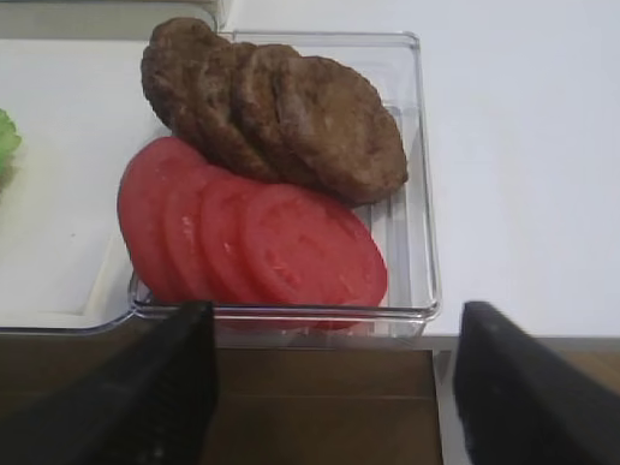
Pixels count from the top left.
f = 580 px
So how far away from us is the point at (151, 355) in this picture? about 0.094 m
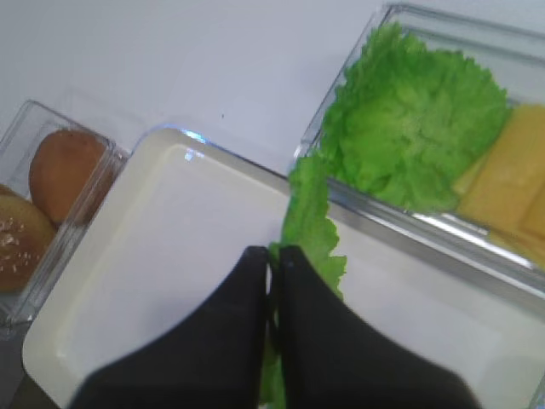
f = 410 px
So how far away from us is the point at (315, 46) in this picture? about 0.377 m
